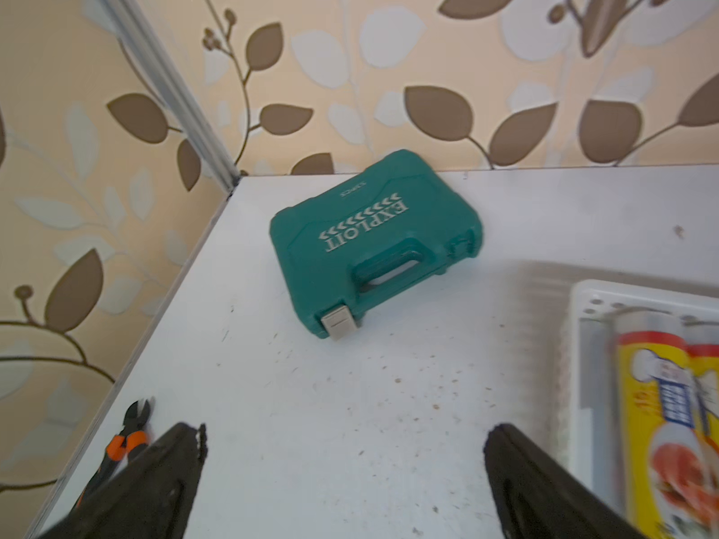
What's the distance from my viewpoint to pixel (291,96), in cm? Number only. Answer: 47.9
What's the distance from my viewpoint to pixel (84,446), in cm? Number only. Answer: 40.8
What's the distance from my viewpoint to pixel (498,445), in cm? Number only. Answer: 9.4
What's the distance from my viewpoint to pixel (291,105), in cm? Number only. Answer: 49.1
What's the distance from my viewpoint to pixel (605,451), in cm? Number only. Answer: 24.1
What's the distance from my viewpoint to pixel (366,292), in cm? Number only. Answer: 36.1
